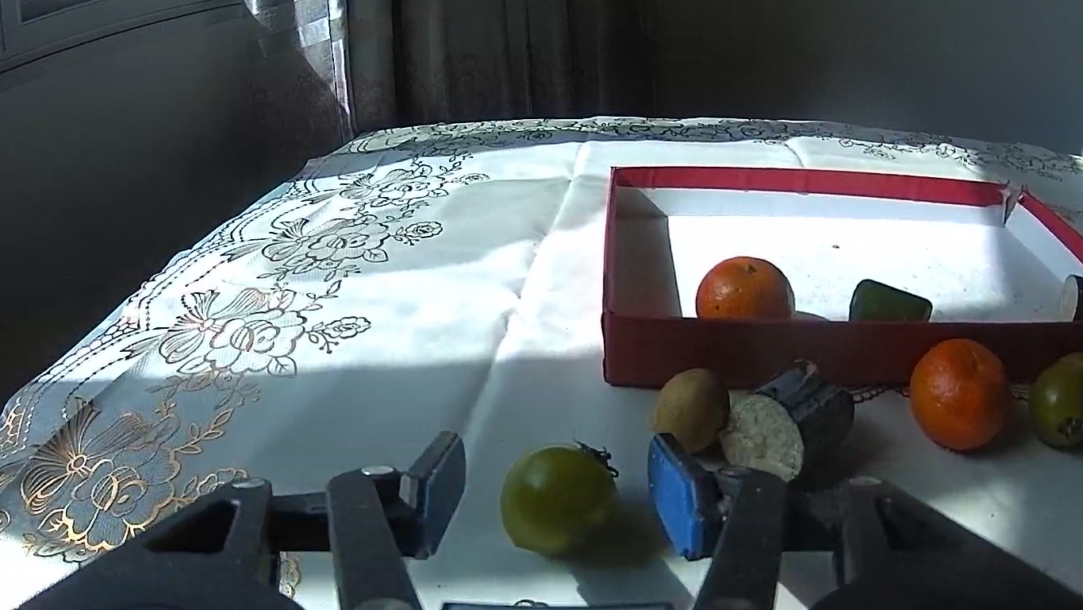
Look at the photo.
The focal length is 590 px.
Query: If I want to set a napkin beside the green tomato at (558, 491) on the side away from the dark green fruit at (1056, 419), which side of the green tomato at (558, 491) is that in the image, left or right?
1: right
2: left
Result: 2
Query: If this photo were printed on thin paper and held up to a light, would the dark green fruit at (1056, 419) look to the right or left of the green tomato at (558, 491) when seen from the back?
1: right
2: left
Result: 2
